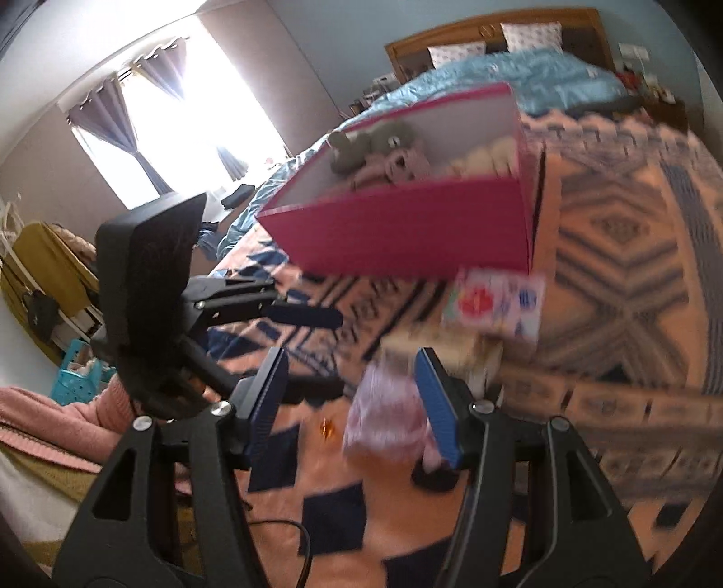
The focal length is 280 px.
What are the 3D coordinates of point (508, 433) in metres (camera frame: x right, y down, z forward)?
(0.045, 0.042, 0.061)

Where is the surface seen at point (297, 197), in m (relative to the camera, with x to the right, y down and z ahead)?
(-0.074, -0.118, 0.368)

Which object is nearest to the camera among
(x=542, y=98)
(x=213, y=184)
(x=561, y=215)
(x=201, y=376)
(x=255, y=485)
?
(x=201, y=376)

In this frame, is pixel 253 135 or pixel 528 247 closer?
pixel 528 247

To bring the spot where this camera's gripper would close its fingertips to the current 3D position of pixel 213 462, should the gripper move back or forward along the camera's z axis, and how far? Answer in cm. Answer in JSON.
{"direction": "back", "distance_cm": 7.6}

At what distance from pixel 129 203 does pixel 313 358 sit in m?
2.40

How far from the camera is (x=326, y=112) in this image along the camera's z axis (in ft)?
8.18

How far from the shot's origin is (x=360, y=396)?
0.596 feet

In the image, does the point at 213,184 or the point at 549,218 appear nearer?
the point at 549,218

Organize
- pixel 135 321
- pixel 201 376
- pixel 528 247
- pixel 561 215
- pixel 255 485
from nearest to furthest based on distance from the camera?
1. pixel 135 321
2. pixel 201 376
3. pixel 528 247
4. pixel 255 485
5. pixel 561 215

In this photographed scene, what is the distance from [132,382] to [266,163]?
2667mm

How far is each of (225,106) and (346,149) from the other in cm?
238.9

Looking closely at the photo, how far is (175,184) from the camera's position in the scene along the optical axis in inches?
76.27

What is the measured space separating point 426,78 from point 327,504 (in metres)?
2.02

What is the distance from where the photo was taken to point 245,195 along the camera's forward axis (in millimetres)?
2151

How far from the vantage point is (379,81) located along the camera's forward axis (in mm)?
2013

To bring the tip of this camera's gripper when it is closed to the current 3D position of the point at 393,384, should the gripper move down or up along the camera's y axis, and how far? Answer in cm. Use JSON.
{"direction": "down", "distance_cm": 2.7}

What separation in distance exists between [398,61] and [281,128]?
122.5 cm

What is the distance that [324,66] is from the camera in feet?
7.09

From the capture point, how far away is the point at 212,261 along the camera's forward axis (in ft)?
6.59

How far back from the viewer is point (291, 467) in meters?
0.19

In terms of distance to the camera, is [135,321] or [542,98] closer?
[135,321]

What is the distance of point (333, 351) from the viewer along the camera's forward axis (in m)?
0.26

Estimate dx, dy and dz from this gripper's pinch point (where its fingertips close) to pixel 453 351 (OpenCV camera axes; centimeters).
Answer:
(5.9, 0.3, 2.1)

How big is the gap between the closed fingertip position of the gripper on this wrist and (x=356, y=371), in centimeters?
11.2

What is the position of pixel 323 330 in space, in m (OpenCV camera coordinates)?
(-0.028, 0.049, 0.287)
